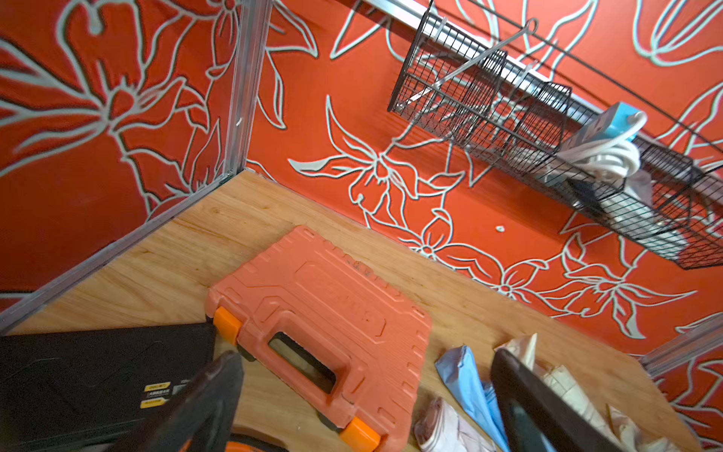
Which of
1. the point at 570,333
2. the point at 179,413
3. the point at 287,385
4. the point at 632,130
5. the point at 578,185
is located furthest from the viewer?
the point at 570,333

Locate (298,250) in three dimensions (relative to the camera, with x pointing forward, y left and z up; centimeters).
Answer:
(38.8, 10.2, -4.6)

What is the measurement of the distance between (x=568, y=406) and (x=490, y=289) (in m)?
0.621

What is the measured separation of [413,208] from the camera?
59.5cm

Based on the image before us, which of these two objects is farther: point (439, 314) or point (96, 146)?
point (439, 314)

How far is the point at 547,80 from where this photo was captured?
45.8cm

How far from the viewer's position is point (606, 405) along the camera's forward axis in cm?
48.7

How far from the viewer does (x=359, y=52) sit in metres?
0.470

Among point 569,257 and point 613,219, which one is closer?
point 613,219

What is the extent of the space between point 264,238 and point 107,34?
29.8cm

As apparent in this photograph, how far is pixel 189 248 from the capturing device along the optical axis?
378 mm

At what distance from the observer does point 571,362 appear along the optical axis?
0.541 metres

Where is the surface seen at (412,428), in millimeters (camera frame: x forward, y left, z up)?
(320, -59, -248)

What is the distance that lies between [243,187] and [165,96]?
8.21 inches

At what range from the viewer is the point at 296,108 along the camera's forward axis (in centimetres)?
52.9

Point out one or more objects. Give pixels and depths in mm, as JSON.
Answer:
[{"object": "orange tool case", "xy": [324, 313], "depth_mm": 324}]

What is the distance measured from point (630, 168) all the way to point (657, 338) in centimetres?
64.6

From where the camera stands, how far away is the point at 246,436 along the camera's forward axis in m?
0.245
